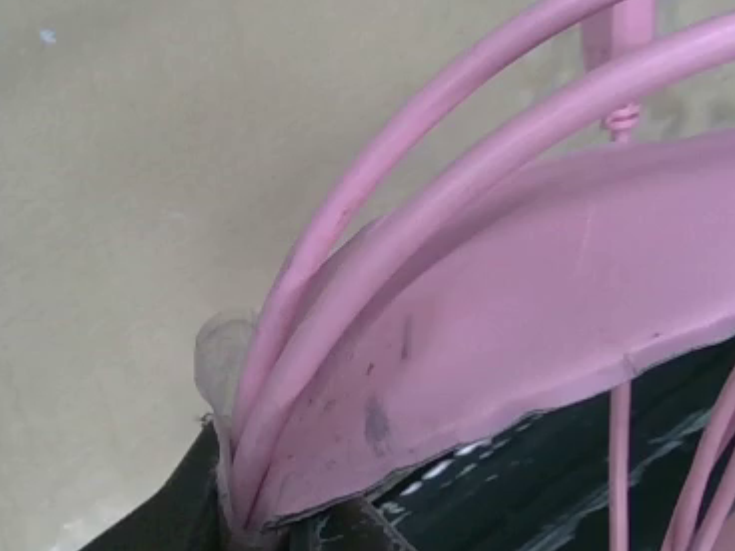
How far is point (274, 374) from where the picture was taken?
10.5 centimeters.
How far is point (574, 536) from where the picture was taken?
41.6 centimeters.
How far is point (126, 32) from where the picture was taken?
33.6 centimeters.
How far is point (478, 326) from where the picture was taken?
10.0 centimeters.
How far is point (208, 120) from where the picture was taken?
35.0 centimeters.
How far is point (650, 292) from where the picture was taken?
9.8 centimeters.
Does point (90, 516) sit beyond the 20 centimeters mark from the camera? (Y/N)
Y.
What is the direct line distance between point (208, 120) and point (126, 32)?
4.6 centimeters.
